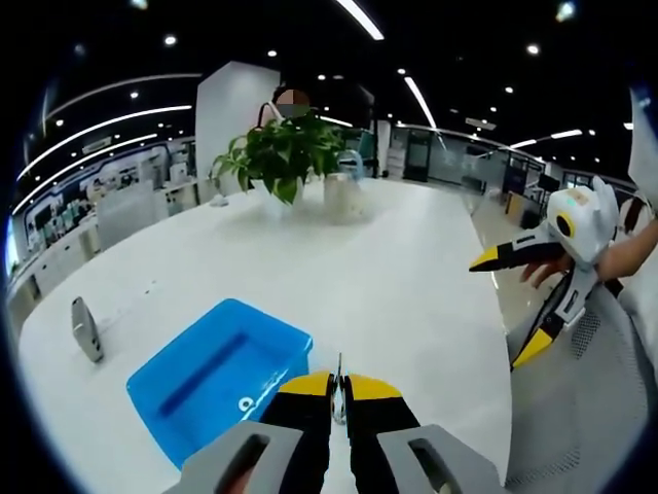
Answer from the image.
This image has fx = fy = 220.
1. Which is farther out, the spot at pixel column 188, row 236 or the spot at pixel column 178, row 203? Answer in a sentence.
It would be the spot at pixel column 178, row 203.
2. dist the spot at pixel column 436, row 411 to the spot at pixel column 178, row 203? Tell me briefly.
Looks like 4058 millimeters.
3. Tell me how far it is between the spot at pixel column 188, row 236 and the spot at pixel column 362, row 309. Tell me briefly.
Just about 561 millimeters.
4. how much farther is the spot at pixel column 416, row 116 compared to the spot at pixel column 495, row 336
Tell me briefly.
Looks like 4111 millimeters.
